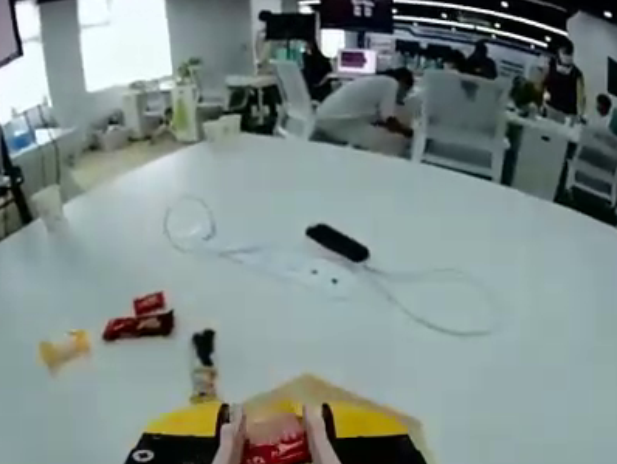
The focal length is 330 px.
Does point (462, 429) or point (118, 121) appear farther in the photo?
point (118, 121)

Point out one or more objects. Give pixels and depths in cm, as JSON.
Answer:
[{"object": "desk", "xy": [521, 393], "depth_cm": 27.6}, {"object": "red snack bar", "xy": [273, 455], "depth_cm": 9.1}]

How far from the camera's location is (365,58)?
250.3 cm

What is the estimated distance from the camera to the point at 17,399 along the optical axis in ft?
0.76

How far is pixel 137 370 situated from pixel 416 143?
1.71 m

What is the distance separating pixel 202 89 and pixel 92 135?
209.7 centimetres

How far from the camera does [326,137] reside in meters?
1.91

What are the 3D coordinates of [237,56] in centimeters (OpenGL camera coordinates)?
(-133.7, 356.9, -587.2)

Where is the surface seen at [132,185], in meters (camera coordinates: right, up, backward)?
(-0.451, 0.127, -0.759)

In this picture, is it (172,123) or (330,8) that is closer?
(330,8)

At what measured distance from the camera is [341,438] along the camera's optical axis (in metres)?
0.08

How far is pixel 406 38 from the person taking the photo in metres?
5.31

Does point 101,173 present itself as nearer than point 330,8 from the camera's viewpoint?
No

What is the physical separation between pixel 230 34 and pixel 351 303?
671.3 cm

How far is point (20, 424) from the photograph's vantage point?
0.20 m

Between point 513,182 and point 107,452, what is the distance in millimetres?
2708

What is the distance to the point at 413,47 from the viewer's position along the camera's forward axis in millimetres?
5268

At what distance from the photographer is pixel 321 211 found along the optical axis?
62.4cm
